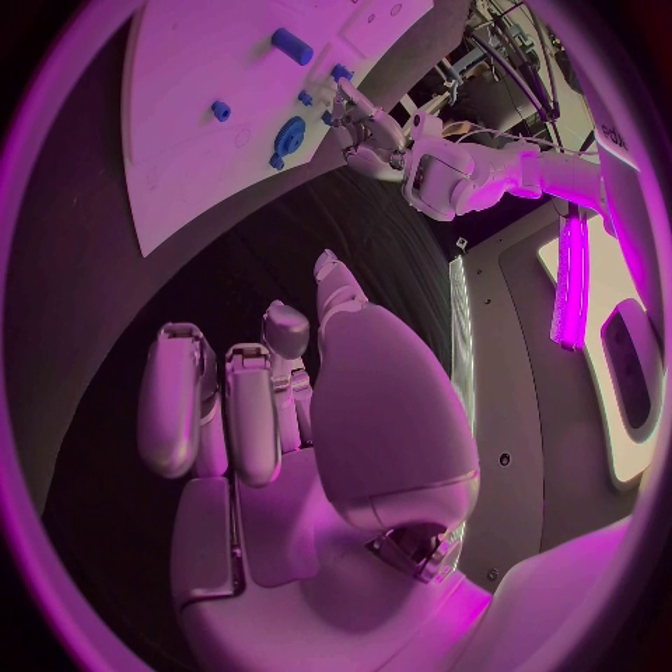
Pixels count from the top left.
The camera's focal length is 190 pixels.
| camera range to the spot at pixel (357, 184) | 140.2 centimetres |
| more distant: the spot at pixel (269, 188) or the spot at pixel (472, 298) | the spot at pixel (472, 298) |
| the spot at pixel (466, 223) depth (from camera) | 213.9 centimetres |
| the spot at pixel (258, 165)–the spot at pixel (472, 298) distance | 240.4 centimetres |
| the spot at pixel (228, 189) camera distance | 22.2 centimetres |
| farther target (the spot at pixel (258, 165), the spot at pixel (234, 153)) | the spot at pixel (258, 165) |
